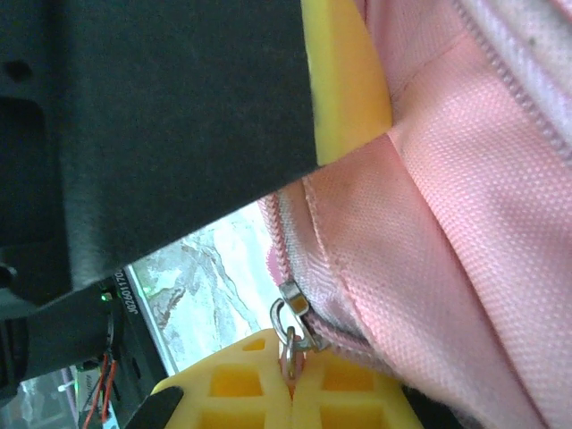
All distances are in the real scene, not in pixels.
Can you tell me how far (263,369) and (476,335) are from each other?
41 mm

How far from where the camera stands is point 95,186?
4.5 centimetres

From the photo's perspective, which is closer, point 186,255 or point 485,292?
point 485,292

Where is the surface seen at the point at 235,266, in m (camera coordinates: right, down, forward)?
(-0.029, 0.029, 0.192)

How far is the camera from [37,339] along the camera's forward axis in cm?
24.0

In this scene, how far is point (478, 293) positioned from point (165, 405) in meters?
0.061

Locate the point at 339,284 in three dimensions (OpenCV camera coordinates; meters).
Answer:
(0.010, 0.013, 0.066)

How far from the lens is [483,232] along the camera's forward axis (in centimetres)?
6.6

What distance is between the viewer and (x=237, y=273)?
0.628ft

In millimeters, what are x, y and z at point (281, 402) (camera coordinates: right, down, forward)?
(-1, 34, 62)

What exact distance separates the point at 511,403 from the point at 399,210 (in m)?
0.039

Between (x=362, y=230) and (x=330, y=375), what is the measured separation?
0.098 ft

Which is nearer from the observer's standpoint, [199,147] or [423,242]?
[199,147]

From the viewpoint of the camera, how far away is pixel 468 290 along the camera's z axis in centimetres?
6.7

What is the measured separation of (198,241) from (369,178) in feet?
0.502

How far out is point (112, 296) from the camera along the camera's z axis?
26.2 centimetres

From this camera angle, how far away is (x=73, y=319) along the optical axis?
9.83 inches

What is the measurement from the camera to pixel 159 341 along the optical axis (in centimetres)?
24.3

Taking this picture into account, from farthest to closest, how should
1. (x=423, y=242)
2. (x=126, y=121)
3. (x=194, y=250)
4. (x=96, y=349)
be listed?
(x=96, y=349), (x=194, y=250), (x=423, y=242), (x=126, y=121)

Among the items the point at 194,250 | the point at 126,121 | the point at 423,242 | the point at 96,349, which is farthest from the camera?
the point at 96,349

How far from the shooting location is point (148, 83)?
0.156ft

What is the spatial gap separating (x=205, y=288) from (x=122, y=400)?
0.474 ft

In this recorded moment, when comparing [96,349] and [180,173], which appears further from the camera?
[96,349]
